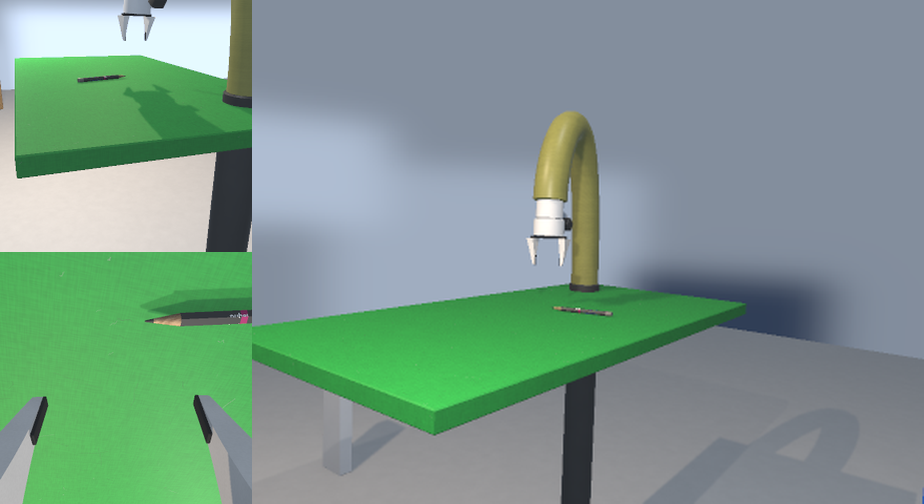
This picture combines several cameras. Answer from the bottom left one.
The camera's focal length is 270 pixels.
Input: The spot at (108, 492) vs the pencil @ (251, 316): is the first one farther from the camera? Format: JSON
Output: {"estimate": true}
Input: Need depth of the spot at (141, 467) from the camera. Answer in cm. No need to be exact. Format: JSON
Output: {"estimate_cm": 33}
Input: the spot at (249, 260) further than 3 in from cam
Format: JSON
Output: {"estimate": true}
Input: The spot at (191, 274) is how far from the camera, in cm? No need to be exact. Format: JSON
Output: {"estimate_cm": 18}
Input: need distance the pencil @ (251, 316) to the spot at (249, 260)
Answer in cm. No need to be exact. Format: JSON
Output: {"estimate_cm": 4}
